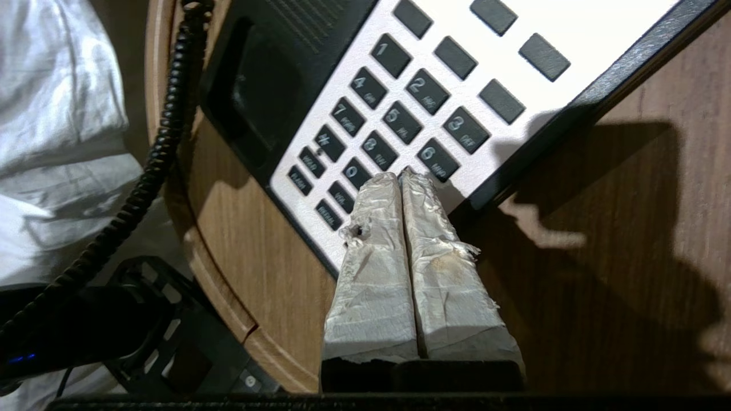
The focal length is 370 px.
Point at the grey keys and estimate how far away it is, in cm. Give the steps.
Location: (400, 120)
Edge pixels: (389, 109), (415, 136)
Size in the image = √((415 - 389)² + (136 - 109)²) = 37 px
Actual size ≈ 1.5 cm
Distance = focal length · actual size / size in the image = 370 · 1.5 / 37 = 15.0 cm
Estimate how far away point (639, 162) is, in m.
0.15
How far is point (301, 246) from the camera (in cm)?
22.4
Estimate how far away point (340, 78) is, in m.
0.16
